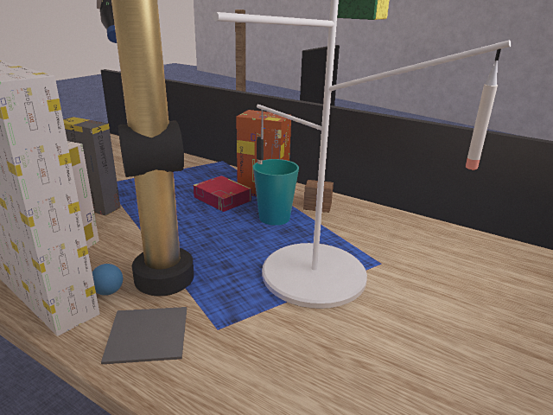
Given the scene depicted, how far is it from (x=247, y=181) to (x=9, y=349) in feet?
3.21

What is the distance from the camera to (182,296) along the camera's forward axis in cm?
60.9

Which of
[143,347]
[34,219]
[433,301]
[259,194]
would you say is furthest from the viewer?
[259,194]

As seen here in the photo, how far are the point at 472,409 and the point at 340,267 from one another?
258 millimetres

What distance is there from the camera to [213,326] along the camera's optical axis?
21.87 inches

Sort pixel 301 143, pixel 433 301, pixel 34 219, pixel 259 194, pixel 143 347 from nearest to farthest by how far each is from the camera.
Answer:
pixel 34 219
pixel 143 347
pixel 433 301
pixel 259 194
pixel 301 143

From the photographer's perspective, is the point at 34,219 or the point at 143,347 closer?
the point at 34,219

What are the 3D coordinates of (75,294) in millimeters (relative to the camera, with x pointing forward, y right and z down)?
(533, -243, 105)

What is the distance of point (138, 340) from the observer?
20.66 inches

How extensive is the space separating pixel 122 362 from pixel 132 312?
3.28 inches

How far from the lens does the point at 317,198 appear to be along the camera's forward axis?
59.9 cm

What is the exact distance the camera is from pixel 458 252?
73.1cm

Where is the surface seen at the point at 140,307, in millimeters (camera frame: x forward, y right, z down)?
(585, -181, 133)

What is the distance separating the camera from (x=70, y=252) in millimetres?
511

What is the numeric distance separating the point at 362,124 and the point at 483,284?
0.54 m

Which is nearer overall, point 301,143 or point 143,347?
point 143,347

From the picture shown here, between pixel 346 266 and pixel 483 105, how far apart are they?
311 mm

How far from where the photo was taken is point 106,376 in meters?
0.48

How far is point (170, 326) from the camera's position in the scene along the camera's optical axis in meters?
0.55

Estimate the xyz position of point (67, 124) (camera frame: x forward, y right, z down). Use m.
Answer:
(0.766, -0.363, -0.145)

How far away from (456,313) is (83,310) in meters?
0.48

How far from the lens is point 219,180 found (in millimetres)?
911

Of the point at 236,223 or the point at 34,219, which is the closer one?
the point at 34,219
